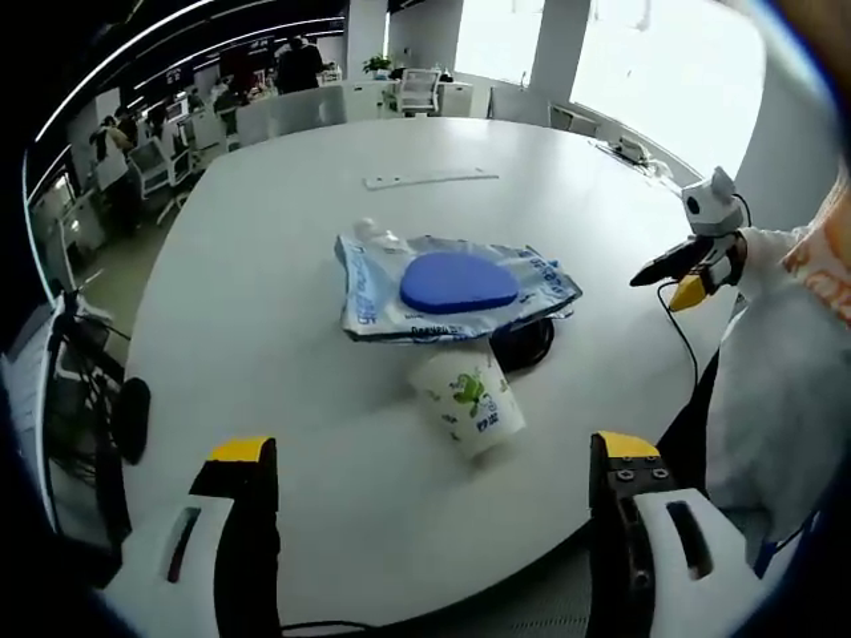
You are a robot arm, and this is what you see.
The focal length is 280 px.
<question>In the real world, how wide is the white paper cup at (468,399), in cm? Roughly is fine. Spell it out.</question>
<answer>Six centimetres.</answer>
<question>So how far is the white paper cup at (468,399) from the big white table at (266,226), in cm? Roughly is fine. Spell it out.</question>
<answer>Forty-one centimetres.</answer>
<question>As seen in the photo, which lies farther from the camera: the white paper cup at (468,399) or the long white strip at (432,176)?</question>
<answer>The long white strip.</answer>
